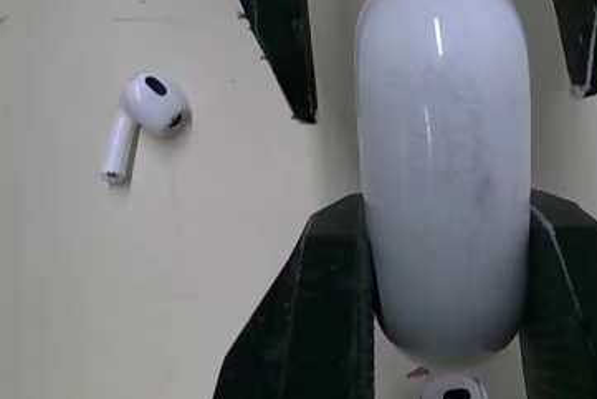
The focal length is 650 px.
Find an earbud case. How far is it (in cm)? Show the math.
Pixel: (444, 177)
Opposite edges: (361, 165), (530, 165)
Apparent size = 530 - 361 = 169 px
Actual size: about 2.1 cm
Depth = focal length * actual size / apparent size = 650 * 2.1 / 169 = 8.1 cm
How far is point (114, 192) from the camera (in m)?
0.172
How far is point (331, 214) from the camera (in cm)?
8.3
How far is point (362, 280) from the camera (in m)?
0.070
